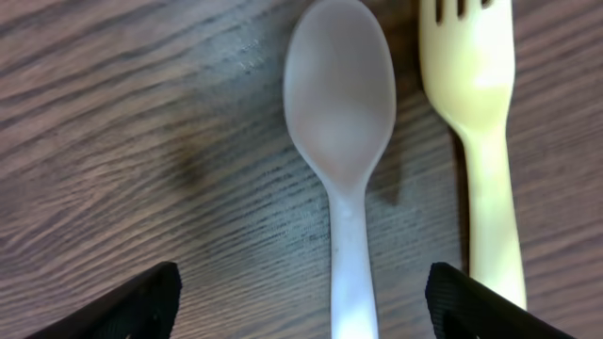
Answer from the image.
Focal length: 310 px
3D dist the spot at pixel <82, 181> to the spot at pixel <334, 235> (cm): 10
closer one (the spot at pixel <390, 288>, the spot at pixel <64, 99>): spot at pixel <64, 99>
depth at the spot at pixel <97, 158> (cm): 11
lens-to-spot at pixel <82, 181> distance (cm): 11
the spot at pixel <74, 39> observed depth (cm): 9
